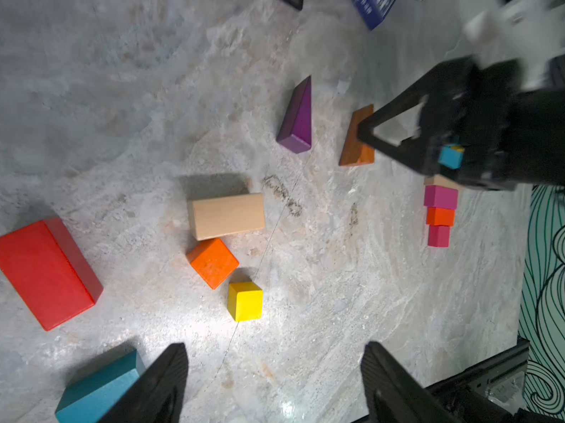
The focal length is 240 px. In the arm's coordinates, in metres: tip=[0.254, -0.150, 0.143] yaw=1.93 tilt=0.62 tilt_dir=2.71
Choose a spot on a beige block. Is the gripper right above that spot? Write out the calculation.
Beige block: pixel (221, 217)
Going straight down, the gripper lands at: (213, 279)
Error right in the picture: about 0.008 m
Error up in the picture: about 0.046 m
Picture right, in the arm's axes = (cos(yaw), sin(yaw)) = (cos(1.93), sin(1.93)) = (-0.352, 0.936)
Picture up, in the arm's axes = (-sin(yaw), cos(yaw)) = (-0.936, -0.352)
Move = error right * picture right + error up * picture up = 0.008 * (-0.352, 0.936) + 0.046 * (-0.936, -0.352) = (-0.046, -0.009) m
New position = tip + move = (0.254, -0.150) + (-0.046, -0.009) = (0.208, -0.159) m
Length of the move = sqrt((-0.046)^2 + (-0.009)^2) = 0.047 m
Lined up (within 0.02 m)? 0.047 >= 0.02, so no
